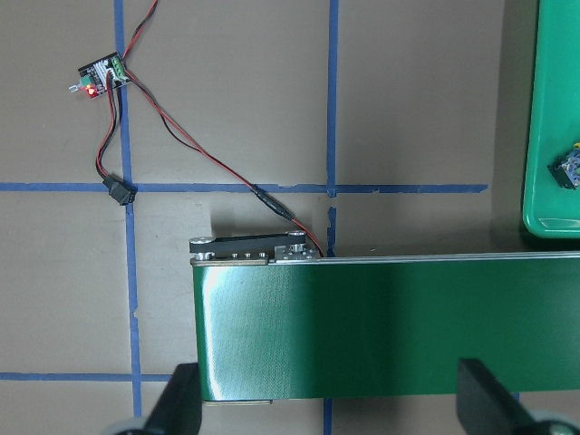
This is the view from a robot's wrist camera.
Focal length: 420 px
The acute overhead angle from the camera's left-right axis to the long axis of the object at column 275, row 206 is 38 deg.
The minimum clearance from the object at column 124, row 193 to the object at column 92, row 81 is 8.7 cm.
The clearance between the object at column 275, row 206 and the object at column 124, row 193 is 13.4 cm.
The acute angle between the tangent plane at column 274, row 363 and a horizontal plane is 2 deg.
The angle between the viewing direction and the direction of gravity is 8 deg.
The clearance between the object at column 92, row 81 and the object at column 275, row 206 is 18.2 cm.
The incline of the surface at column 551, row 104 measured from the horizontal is 2 deg.
